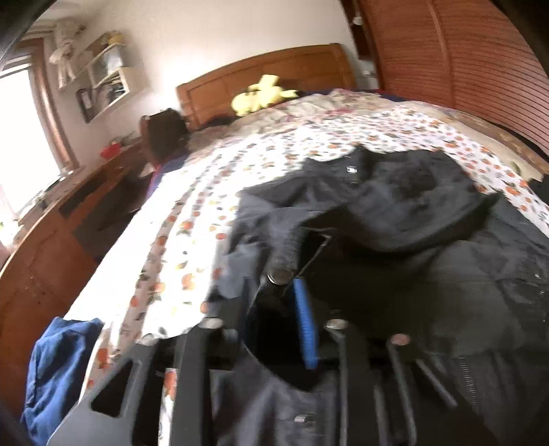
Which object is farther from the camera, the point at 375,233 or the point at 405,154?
the point at 405,154

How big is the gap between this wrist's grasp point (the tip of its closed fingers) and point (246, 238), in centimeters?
19.5

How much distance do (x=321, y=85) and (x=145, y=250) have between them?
1741mm

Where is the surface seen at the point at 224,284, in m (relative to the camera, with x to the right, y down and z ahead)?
(-0.064, 0.071, 0.269)

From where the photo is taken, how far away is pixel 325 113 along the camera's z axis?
1.034m

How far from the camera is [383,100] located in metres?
1.004

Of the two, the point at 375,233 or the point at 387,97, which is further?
the point at 387,97

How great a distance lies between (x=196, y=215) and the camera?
0.470 m

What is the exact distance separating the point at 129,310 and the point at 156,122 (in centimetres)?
112.4

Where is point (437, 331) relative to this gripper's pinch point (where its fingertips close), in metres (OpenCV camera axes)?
(0.156, 0.061, 0.007)

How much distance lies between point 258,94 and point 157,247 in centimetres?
139.6

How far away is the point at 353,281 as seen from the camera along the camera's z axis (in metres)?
0.207

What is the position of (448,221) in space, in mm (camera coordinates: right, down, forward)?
(260, -14, 233)

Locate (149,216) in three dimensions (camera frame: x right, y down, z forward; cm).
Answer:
(-40.8, -4.8, 61.2)

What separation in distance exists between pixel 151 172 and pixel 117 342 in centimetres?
133.4

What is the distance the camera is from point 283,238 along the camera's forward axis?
1.014ft

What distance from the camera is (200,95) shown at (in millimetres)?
1416

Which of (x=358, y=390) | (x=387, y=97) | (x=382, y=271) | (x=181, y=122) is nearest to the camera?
(x=358, y=390)

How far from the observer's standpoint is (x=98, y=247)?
880mm

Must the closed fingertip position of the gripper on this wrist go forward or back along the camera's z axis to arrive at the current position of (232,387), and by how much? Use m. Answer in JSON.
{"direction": "forward", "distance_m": 0.032}

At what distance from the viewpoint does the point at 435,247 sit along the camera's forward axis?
20.7 centimetres

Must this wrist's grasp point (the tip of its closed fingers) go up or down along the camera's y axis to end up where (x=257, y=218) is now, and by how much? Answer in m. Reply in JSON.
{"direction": "up", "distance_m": 0.056}

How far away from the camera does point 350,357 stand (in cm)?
6.1

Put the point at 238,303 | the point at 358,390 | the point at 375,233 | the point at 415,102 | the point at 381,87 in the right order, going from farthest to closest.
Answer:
the point at 381,87, the point at 415,102, the point at 375,233, the point at 238,303, the point at 358,390

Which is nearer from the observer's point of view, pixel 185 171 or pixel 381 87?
pixel 185 171

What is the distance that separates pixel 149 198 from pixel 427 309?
0.953 m

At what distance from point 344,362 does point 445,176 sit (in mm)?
407
